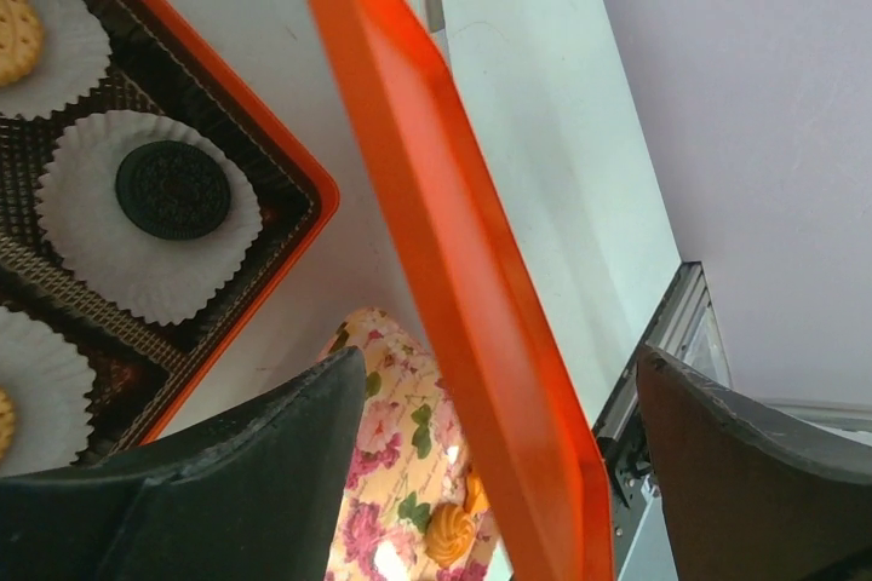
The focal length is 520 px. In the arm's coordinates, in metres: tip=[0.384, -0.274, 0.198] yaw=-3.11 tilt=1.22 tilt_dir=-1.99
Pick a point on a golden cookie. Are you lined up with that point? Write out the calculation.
Golden cookie: pixel (1, 408)
Where the gripper would land if lowered straight down: (224, 357)
Error right in the picture ≈ -0.084 m
Error up in the picture ≈ -0.019 m
Picture right, in the arm's axes = (cos(yaw), sin(yaw)) = (cos(-3.11), sin(-3.11)) = (-1.000, -0.032)
Picture up, in the arm's axes = (-sin(yaw), cos(yaw)) = (0.032, -1.000)
Move = error right · picture right + error up · picture up = -0.084 · (-1.000, -0.032) + (-0.019) · (0.032, -1.000) = (0.083, 0.022) m
New position = tip + move = (0.384, -0.274) + (0.083, 0.022) = (0.467, -0.252) m
Length of the move = √(0.083² + 0.022²) = 0.086 m
Lined up (within 0.02 m)? 0.086 ≥ 0.02, so no
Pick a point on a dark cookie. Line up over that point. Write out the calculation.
Dark cookie: pixel (172, 187)
Where the gripper would land if lowered straight down: (224, 357)
Error right in the picture ≈ -0.037 m
Error up in the picture ≈ 0.077 m
Picture right, in the arm's axes = (cos(yaw), sin(yaw)) = (cos(-3.11), sin(-3.11)) = (-1.000, -0.032)
Picture up, in the arm's axes = (-sin(yaw), cos(yaw)) = (0.032, -1.000)
Move = error right · picture right + error up · picture up = -0.037 · (-1.000, -0.032) + 0.077 · (0.032, -1.000) = (0.039, -0.076) m
New position = tip + move = (0.384, -0.274) + (0.039, -0.076) = (0.423, -0.350) m
Length of the move = √(0.039² + (-0.076)²) = 0.085 m
Lined up to begin with (within 0.02 m)? 0.085 ≥ 0.02, so no
